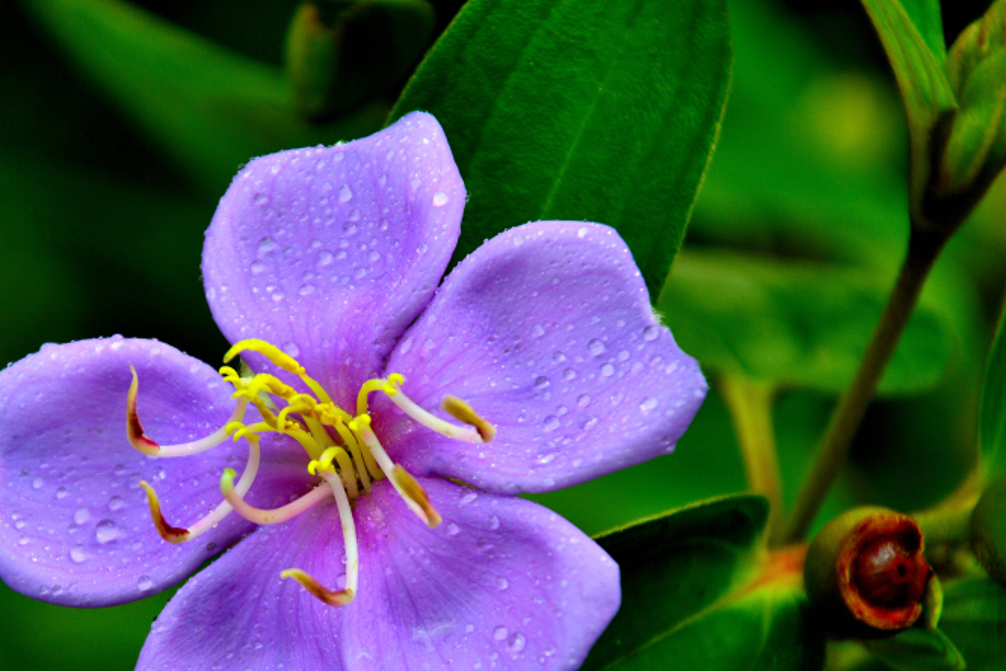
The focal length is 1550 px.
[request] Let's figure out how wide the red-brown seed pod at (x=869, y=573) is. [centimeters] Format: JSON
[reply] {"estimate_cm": 1.1}
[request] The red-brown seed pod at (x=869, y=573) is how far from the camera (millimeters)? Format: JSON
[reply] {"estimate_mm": 140}
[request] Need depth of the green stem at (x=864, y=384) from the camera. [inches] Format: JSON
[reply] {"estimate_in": 6.3}
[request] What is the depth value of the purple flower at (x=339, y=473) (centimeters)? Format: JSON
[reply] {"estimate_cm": 14.7}
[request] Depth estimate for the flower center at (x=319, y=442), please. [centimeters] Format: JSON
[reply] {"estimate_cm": 14.6}
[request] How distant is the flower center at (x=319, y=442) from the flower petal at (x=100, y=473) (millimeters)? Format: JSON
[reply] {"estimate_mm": 21}
